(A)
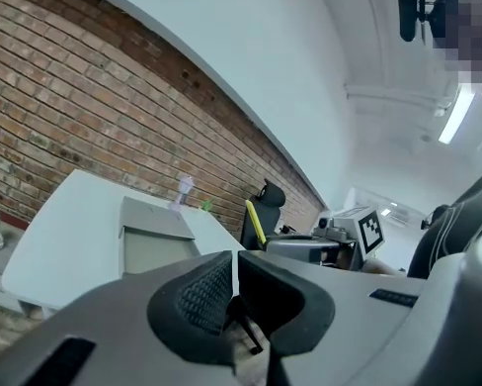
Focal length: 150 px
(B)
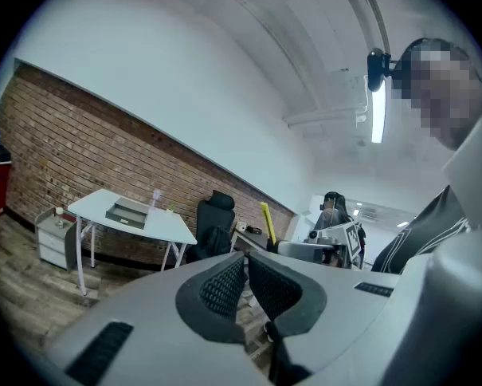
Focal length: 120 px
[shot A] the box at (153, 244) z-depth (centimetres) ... 37.8
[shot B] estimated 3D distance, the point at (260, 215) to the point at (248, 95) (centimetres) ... 181.0
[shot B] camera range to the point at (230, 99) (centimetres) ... 116.6
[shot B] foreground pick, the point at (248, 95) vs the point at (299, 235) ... point at (248, 95)
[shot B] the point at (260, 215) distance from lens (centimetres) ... 205.2
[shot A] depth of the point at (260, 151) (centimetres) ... 108.0
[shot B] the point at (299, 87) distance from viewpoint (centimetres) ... 141.1
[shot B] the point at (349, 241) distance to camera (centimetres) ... 15.4
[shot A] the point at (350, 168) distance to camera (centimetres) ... 274.4
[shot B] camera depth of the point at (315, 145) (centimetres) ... 249.0
